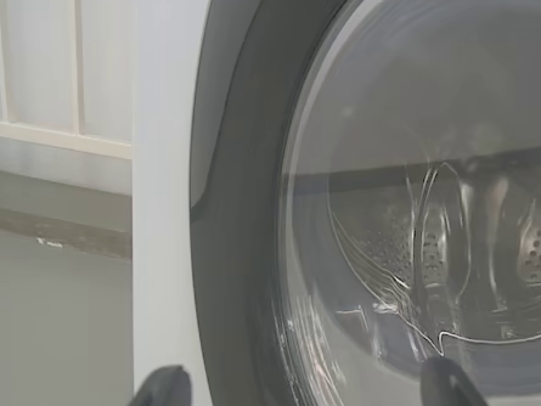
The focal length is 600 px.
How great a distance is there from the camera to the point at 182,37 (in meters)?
0.47

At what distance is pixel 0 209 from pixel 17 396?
0.73 meters

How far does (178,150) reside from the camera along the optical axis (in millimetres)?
483

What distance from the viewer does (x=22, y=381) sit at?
3.154 feet

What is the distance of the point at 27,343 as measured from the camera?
107.4cm

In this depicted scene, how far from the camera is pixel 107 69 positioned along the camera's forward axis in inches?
59.06

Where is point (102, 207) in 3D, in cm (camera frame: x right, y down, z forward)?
(-42.3, 1.7, 159.2)

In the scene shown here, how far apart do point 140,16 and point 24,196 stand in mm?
1252

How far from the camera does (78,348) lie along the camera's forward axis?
1.07 metres

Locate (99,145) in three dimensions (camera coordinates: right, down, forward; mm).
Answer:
(-413, -133, 1550)

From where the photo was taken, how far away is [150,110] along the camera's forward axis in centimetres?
48.6

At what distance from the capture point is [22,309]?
3.903ft

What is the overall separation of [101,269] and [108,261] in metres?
0.05

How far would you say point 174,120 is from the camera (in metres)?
0.48

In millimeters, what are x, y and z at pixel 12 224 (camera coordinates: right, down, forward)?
(-633, 58, 1552)
